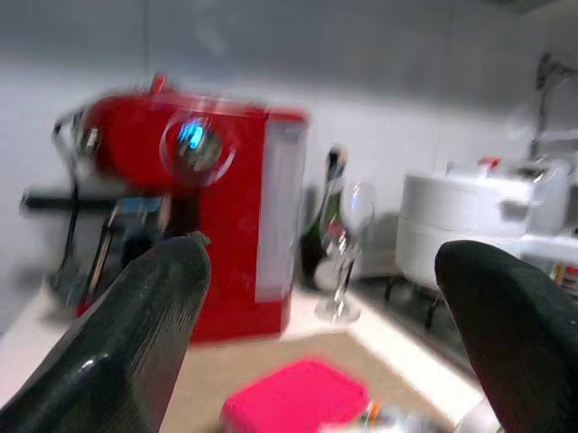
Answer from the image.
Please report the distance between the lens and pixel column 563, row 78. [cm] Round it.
88
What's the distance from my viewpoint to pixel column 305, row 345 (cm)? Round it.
45
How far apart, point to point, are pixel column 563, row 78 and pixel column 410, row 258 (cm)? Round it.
69
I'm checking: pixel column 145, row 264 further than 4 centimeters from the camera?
yep
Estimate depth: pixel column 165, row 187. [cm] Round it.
39
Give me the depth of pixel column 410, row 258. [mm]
568
